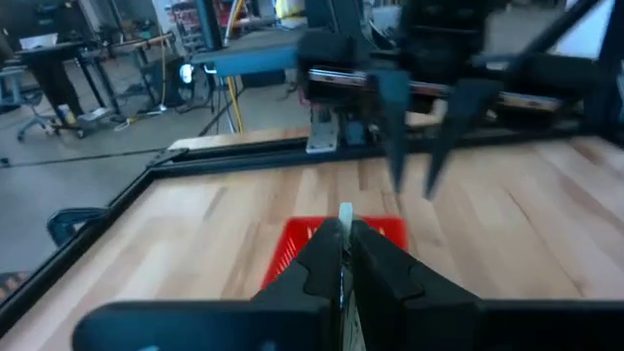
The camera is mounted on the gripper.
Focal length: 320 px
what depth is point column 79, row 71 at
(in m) 3.95 m
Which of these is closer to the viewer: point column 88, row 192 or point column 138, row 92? point column 88, row 192
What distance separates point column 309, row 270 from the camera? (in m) 0.07 m
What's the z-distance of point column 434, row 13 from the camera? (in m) 0.20 m
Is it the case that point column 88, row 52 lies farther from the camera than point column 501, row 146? yes
